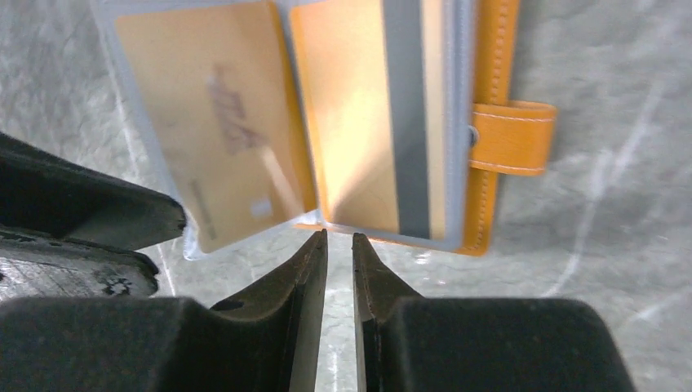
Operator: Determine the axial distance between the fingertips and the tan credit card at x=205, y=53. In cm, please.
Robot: 3.1 cm.
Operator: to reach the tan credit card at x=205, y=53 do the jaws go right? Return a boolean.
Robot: False
